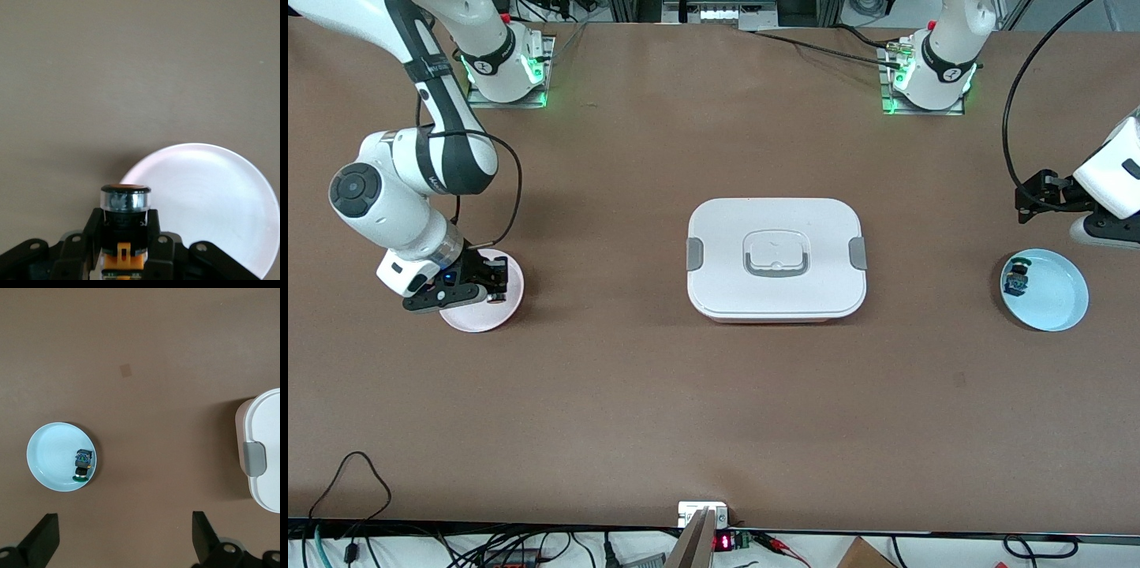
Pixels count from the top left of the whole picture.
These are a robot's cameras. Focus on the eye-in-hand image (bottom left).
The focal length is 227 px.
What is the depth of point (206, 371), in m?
0.54
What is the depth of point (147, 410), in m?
0.56
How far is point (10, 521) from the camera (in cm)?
64.2
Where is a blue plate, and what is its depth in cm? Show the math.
Pixel: (49, 457)
Edges: (36, 431), (87, 482)
Apparent span = sqrt((87 - 36)^2 + (482 - 431)^2) = 72 px
Physical span ≈ 18.6 cm
Depth = focal length * physical span / apparent span = 227 * 18.6 / 72 = 58.6 cm
